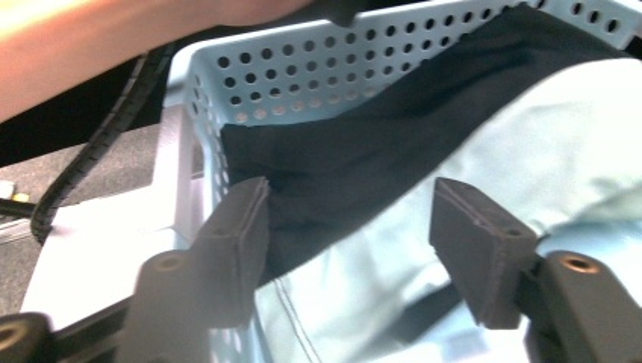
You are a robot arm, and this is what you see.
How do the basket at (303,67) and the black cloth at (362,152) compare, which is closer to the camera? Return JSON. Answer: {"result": "black cloth"}
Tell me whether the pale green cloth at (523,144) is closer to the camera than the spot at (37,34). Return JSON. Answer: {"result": false}
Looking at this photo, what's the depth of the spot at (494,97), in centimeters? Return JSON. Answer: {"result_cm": 17.7}
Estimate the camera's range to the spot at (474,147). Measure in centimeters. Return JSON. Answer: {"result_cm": 17.2}
